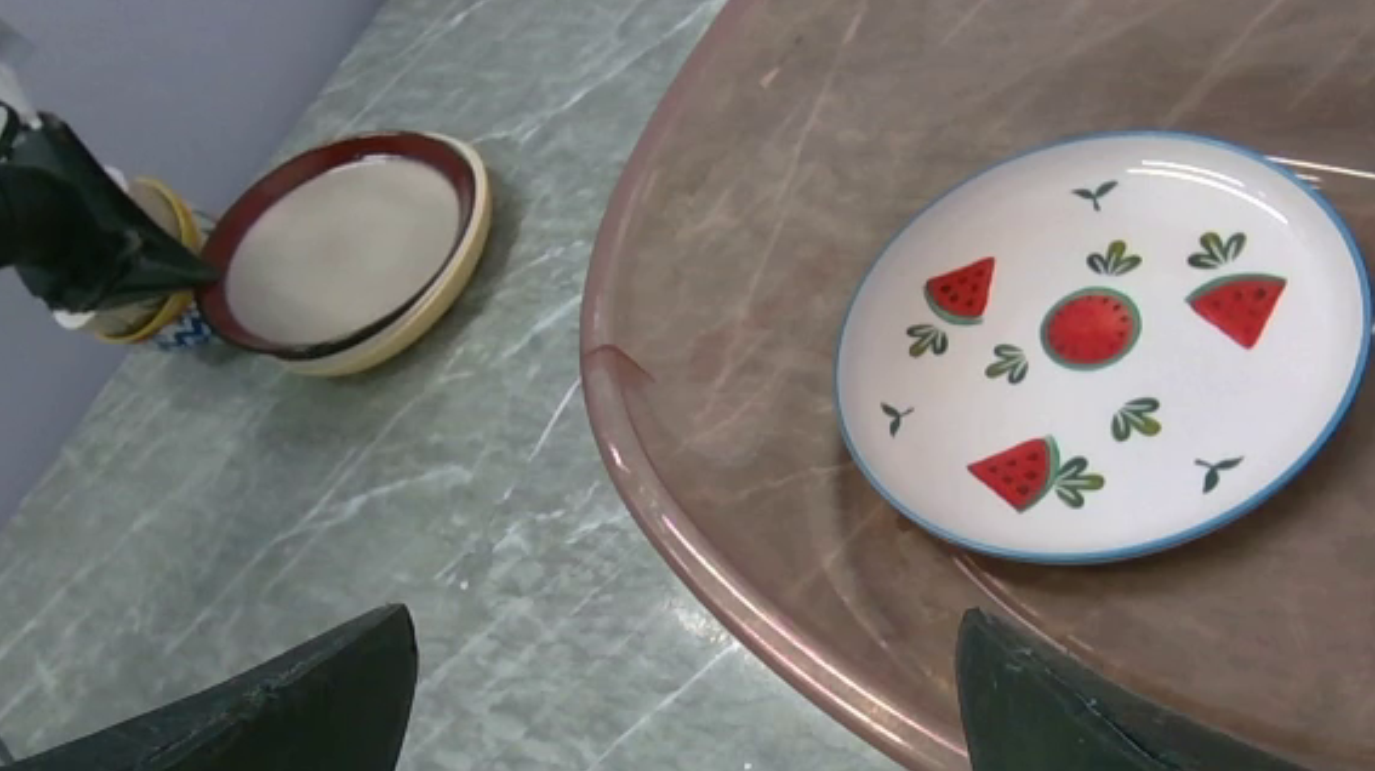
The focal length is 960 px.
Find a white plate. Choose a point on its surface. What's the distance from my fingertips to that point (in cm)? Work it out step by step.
Where the fingertips would meet: at (680, 632), depth ≈ 14.9 cm
White plate: at (1162, 350), depth ≈ 38.2 cm
Forward = object depth - fingertip depth = 38.2 - 14.9 = 23.3 cm
Right of the fingertips ≈ 18.6 cm
Down from the fingertips ≈ -8.4 cm
Straight-line distance = √(forward² + right² + down²) = √(23.3² + 18.6² + (-8.4)²) = 31.0 cm
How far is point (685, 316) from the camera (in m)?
0.431
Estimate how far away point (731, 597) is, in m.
0.251
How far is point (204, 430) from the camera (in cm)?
70.8
